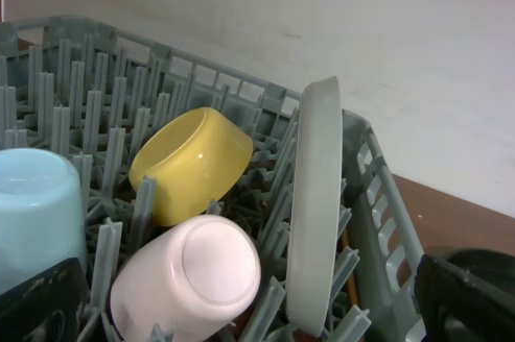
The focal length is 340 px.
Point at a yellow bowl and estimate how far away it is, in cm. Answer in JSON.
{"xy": [195, 154], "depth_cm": 26.6}
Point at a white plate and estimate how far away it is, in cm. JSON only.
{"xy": [313, 222], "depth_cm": 17.2}
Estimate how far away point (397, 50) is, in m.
0.546
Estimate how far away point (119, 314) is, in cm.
19.9
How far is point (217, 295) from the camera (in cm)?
16.7
